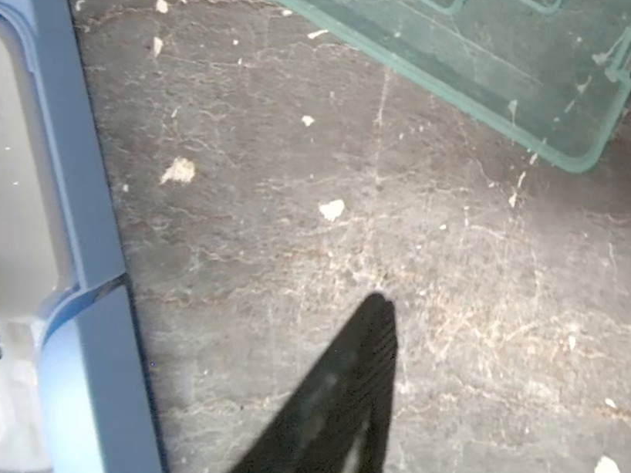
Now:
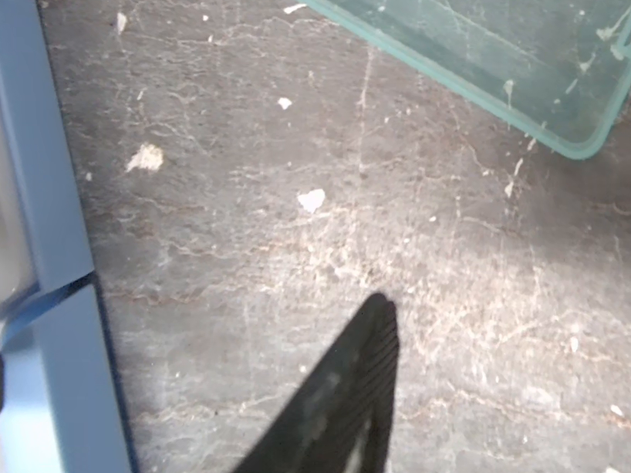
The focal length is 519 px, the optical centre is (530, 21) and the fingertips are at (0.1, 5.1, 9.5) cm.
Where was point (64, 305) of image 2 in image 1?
[99, 304]
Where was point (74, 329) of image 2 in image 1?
[109, 327]
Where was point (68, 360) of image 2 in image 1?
[103, 356]
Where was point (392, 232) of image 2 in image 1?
[405, 239]
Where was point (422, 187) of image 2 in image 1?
[433, 197]
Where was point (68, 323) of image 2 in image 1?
[103, 322]
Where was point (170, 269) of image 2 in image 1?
[200, 274]
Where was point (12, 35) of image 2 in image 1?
[54, 56]
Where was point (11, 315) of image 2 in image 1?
[51, 313]
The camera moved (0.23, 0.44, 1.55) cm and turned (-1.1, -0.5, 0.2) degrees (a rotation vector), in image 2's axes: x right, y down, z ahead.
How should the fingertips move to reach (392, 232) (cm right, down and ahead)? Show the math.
Match in image 1: (405, 239)
Lens distortion: small
Without the rotation = (405, 239) rotated by (1.1, 0.5, -0.2) degrees = (411, 227)
Parallax in x = 411 - 392 = 19 px
Pixels from centre = 411 - 530 = -119 px
Depth = (focal length * move right - pixels from centre * move ahead) / parallax = (519 * 0.23 - (-119) * 1.55) / 19 = (119.37 - (-184.45)) / 19 = 303.82 / 19 = 16.0 cm
Right of the camera ≈ -4.2 cm
Down from the camera ≈ 6.0 cm
Offset = (right, down, depth) - fingertips = (-4.2, 6.0, 16.0) - (0.1, 5.1, 9.5) = (-4.3, 0.9, 6.5) cm
If I closed now, would that point be between the fingertips? no
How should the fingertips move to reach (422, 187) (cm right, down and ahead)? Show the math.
Match in image 1: (433, 197)
Lens distortion: small
Without the rotation = (433, 197) rotated by (1.1, 0.5, -0.2) degrees = (439, 186)
Parallax in x = 439 - 422 = 17 px
Pixels from centre = 439 - 530 = -91 px
Depth = (focal length * move right - pixels from centre * move ahead) / parallax = (519 * 0.23 - (-91) * 1.55) / 17 = (119.37 - (-141.05)) / 17 = 260.42 / 17 = 15.3 cm
Right of the camera ≈ -3.2 cm
Down from the camera ≈ 4.5 cm
Offset = (right, down, depth) - fingertips = (-3.2, 4.5, 15.3) - (0.1, 5.1, 9.5) = (-3.3, -0.6, 5.8) cm
If I closed now, would that point be between the fingertips? no
